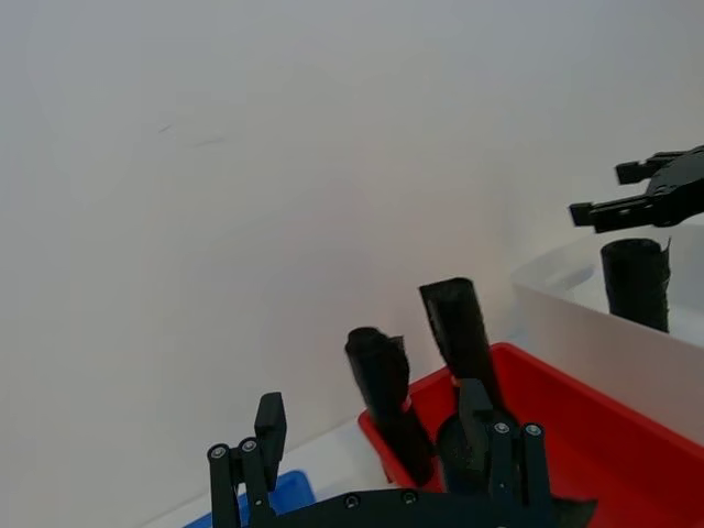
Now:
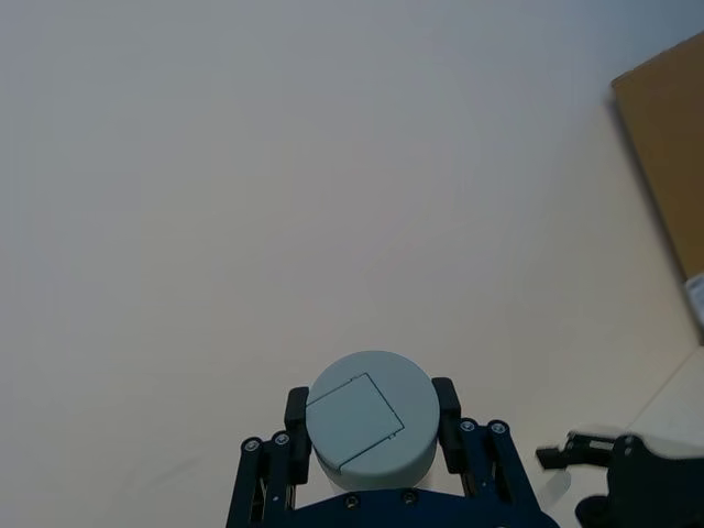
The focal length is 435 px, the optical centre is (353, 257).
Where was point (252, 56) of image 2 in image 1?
out of view
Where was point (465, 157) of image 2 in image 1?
out of view
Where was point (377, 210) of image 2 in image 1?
out of view
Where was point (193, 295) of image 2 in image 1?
out of view
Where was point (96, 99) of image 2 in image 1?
out of view
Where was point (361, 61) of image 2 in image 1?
out of view
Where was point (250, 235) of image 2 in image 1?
out of view
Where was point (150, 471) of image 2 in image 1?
[177, 134]
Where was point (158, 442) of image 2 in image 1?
[188, 109]
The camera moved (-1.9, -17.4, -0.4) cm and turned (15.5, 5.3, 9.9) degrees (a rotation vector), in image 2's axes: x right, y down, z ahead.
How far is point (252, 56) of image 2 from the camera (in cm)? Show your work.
Match in image 1: out of view, so can't triangulate
Depth ≈ 49.5 cm
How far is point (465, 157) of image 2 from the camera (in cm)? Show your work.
Match in image 1: out of view, so can't triangulate
Depth ≈ 61.3 cm
